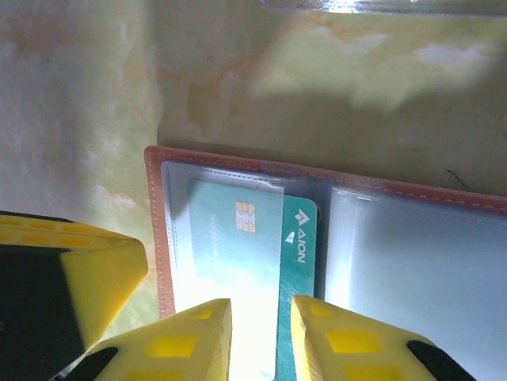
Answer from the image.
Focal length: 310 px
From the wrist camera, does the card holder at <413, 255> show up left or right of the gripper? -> The answer is right.
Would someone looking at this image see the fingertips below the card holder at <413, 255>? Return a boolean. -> True.
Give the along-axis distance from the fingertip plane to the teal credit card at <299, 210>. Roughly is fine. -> I'd say 2 cm.
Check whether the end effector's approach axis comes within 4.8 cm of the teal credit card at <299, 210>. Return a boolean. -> true
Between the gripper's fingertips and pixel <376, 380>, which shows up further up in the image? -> In the image, the gripper's fingertips appear further up.
